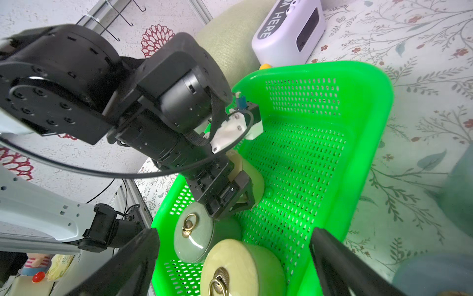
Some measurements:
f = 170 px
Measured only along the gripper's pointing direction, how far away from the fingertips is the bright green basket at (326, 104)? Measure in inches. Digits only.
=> 8.4
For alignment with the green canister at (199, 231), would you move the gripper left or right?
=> left
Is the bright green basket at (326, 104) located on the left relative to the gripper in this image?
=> no
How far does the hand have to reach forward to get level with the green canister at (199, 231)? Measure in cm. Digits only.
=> 9.5
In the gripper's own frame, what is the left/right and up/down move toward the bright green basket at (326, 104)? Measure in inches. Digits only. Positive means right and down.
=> 5.9, -0.8
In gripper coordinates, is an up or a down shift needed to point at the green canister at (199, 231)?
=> down
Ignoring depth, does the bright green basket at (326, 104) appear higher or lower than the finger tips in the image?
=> higher
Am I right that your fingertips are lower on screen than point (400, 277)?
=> no
